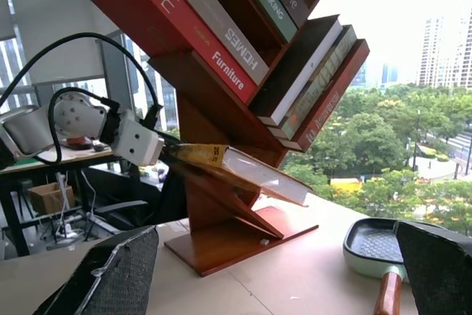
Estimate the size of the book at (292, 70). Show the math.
Real span ≈ 19.1 cm
Edge pixels: (260, 119), (329, 17)
Span in pixels = √((329 - 260)² + (119 - 17)²) = 123 px
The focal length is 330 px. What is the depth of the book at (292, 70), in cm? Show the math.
Depth = focal length × real span / span in pixels = 330 × 19.1 / 123 = 51.2 cm
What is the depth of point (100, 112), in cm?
42.0
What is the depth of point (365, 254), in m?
0.479
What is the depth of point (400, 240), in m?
0.097
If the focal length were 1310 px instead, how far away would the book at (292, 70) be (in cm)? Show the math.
Depth = focal length × real span / span in pixels = 1310 × 19.1 / 123 = 203.4 cm
